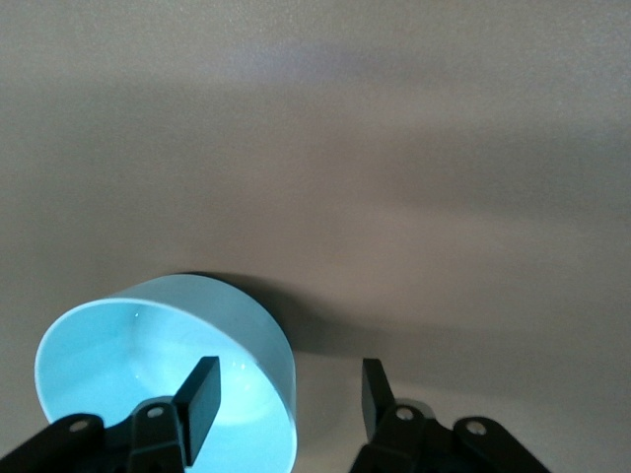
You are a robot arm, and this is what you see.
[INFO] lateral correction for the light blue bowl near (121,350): left
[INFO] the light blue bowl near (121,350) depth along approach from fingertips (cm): 4.0
